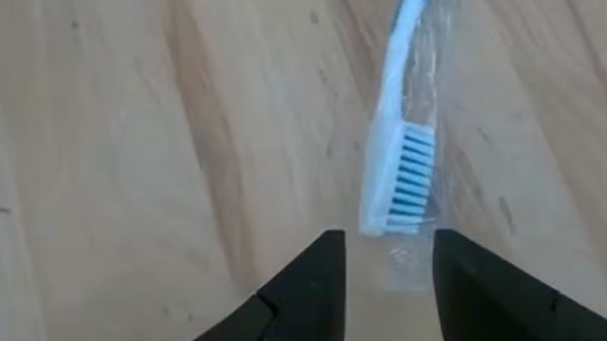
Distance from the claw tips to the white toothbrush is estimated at 3.2 centimetres.
